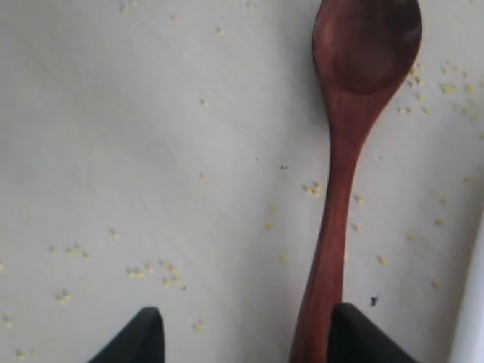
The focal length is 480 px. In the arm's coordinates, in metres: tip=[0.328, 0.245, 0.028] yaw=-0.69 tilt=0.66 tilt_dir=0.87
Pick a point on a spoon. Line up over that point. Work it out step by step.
Spoon: at (366, 39)
Where the gripper would land: (241, 343)
Error right in the image ≈ 0.045 m
Error up in the image ≈ 0.110 m
Image right, in the arm's axes = (cos(yaw), sin(yaw)) = (cos(-0.69), sin(-0.69)) = (0.771, -0.637)
Image up, in the arm's axes = (-sin(yaw), cos(yaw)) = (0.637, 0.771)
Move = error right × image right + error up × image up = 0.045 × (0.771, -0.637) + 0.110 × (0.637, 0.771) = (0.105, 0.056) m
Target = tip + move = (0.328, 0.245) + (0.105, 0.056) = (0.433, 0.301) m
Length of the move = √(0.105² + 0.056²) = 0.119 m
Lined up to begin with (within 0.02 m)? 0.119 ≥ 0.02, so no
